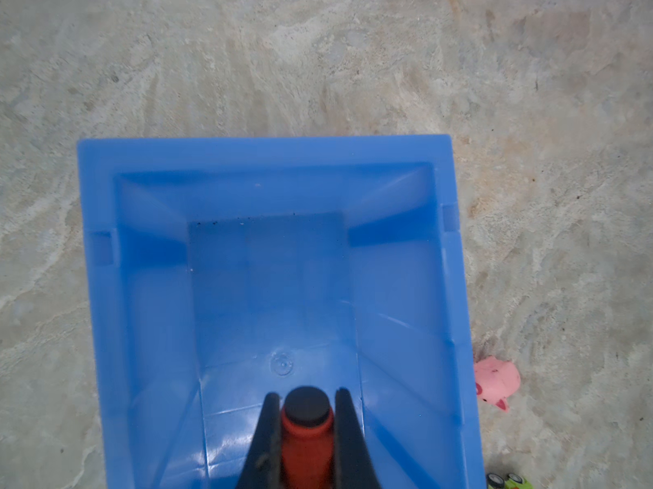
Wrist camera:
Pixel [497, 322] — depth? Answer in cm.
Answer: 27.6 centimetres
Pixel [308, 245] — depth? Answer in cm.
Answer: 22.0 centimetres
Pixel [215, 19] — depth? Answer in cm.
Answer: 21.0 centimetres
